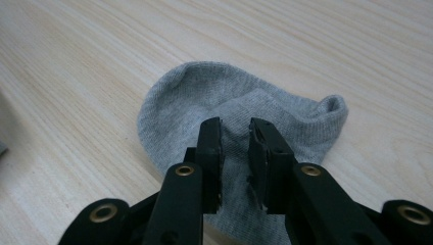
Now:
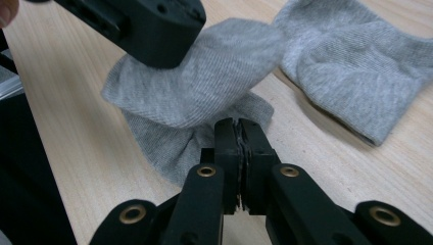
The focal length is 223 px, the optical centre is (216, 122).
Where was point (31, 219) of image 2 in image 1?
out of view
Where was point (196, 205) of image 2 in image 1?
on the gripper
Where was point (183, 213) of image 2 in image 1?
on the gripper
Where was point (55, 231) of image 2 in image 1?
out of view
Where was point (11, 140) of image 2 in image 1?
out of view
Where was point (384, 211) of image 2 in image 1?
on the gripper
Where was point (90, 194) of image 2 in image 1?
out of view
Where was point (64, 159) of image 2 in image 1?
out of view
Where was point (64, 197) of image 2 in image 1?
out of view
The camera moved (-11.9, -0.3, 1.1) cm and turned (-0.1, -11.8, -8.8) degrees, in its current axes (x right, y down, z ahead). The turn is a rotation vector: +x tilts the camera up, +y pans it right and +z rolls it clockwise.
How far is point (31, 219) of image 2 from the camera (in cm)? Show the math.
Same point in image 1: out of view, so can't triangulate
Depth ≈ 19.2 cm
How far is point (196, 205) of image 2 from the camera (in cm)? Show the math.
Same point in image 1: it moves with the camera, so can't triangulate
Depth ≈ 5.3 cm
